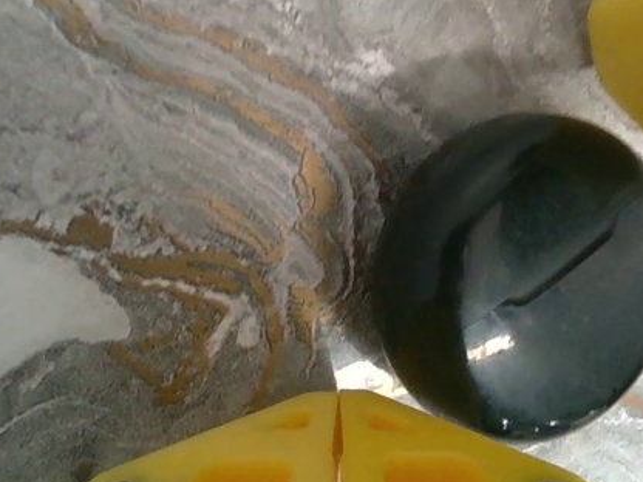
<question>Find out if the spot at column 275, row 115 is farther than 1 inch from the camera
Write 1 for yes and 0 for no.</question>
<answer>1</answer>
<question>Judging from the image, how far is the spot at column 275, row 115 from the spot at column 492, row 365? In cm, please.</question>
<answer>~4.5 centimeters</answer>
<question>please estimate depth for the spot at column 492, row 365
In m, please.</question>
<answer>~0.080 meters</answer>
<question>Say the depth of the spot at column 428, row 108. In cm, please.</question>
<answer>~9.4 centimeters</answer>
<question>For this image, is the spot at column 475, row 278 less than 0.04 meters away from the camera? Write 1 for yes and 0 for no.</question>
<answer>0</answer>
